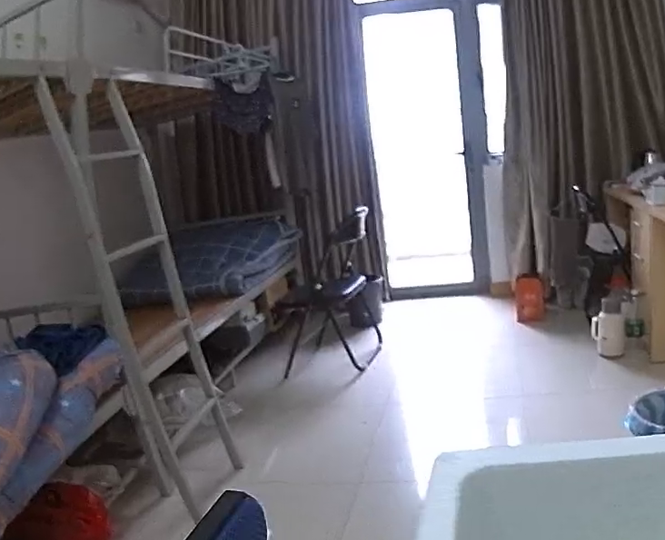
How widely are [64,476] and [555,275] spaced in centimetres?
266.2

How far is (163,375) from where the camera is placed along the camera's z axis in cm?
230.9

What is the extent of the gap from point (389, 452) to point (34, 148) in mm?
2300

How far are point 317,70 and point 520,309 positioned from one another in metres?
1.952

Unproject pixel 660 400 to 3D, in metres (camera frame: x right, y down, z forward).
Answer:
(0.958, 0.381, 1.414)

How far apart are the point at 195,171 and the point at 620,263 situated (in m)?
2.797

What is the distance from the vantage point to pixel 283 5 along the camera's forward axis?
3.401 m

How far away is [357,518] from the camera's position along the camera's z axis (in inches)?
62.51

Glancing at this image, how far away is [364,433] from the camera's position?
2094 millimetres

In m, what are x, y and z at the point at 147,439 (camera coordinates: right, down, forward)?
(-0.677, 0.562, 1.842)

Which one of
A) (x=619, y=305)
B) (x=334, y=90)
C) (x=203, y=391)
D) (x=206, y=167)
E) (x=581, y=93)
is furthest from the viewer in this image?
(x=206, y=167)

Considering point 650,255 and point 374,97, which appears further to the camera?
point 374,97

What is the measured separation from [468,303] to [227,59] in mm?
2064

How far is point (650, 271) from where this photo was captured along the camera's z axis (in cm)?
210.3

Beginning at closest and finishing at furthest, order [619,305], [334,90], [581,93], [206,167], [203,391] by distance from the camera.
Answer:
[203,391] < [619,305] < [581,93] < [334,90] < [206,167]

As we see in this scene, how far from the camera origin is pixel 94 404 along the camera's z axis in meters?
1.547

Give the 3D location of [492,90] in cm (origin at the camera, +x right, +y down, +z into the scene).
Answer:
(96.2, -116.5, 334.4)

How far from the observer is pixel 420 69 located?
11.334 ft

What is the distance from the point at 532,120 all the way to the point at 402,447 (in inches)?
85.05

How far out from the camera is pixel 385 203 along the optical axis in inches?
144.96

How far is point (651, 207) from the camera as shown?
209.3 cm

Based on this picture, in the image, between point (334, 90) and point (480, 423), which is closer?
point (480, 423)

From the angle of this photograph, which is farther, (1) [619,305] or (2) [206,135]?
(2) [206,135]
